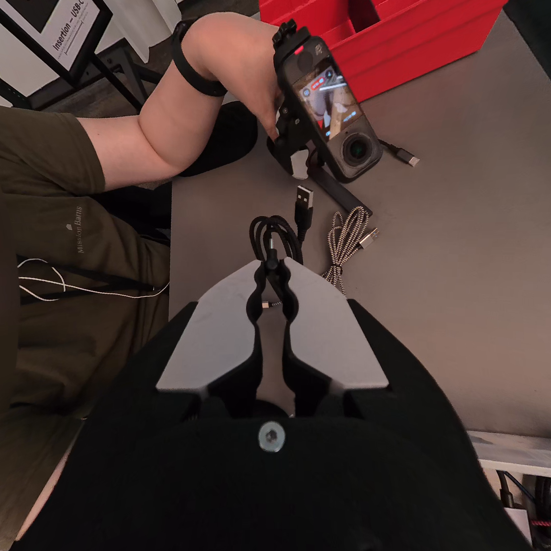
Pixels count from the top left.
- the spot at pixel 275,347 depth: 316 mm
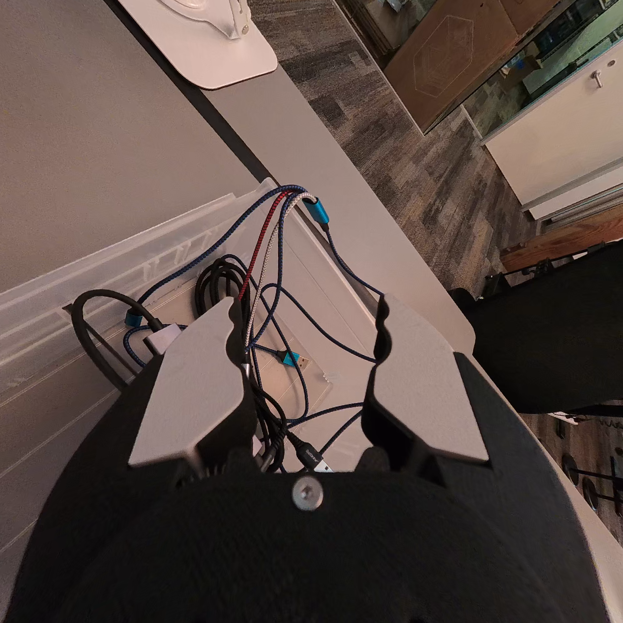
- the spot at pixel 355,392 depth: 315 mm
